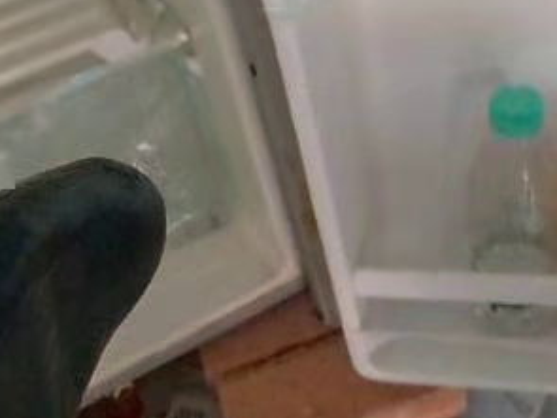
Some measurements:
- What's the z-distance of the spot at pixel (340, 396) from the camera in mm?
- 643mm
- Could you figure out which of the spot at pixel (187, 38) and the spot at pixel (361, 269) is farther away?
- The spot at pixel (187, 38)
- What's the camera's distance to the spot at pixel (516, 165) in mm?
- 425mm
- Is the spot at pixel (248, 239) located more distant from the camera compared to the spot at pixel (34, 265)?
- Yes
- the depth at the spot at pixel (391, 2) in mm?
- 396mm
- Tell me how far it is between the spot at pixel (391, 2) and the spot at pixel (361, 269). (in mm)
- 161mm
